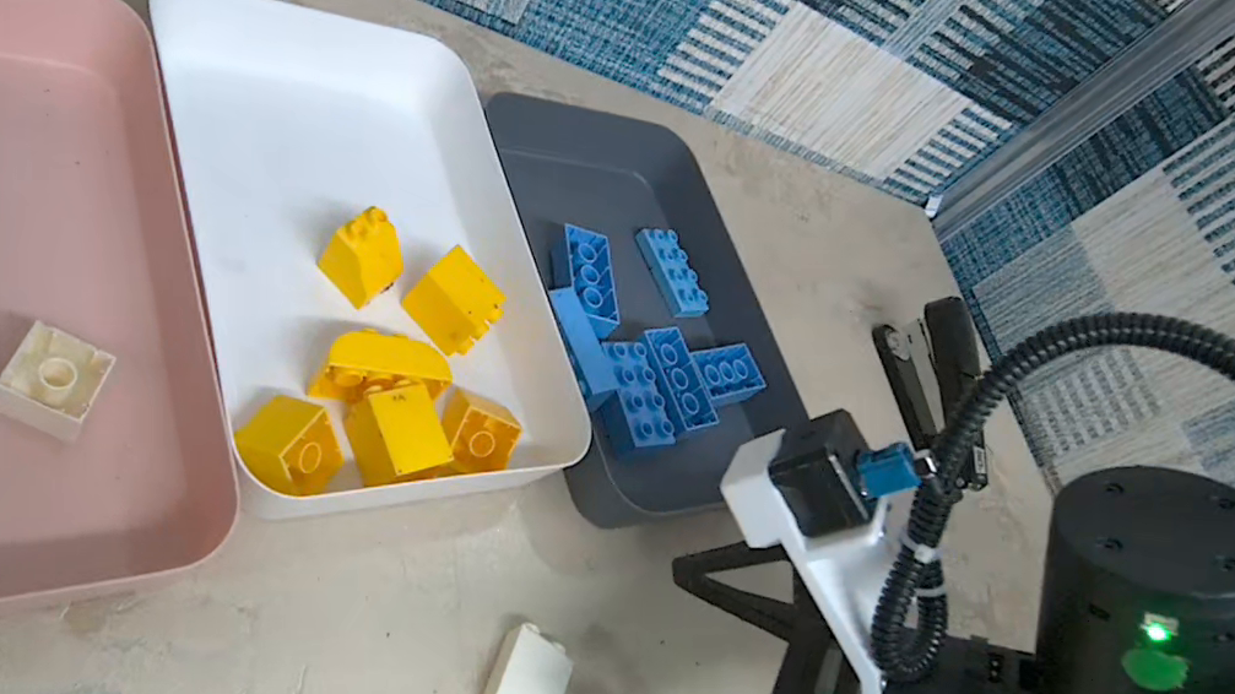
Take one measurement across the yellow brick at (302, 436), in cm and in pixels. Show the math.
Real span ≈ 3.9 cm
Endpoints: (261, 481), (326, 411)
Span in pixels = √((326 - 261)² + (481 - 411)²) = 96 px
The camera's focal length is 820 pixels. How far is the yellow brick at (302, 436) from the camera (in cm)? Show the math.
Distance = focal length · real span / span in pixels = 820 · 3.9 / 96 = 33.3 cm
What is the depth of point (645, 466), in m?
0.493
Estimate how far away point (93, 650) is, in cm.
30.5
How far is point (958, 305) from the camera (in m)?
0.666
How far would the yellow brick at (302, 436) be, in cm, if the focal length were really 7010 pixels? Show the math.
Distance = focal length · real span / span in pixels = 7010 · 3.9 / 96 = 284.8 cm
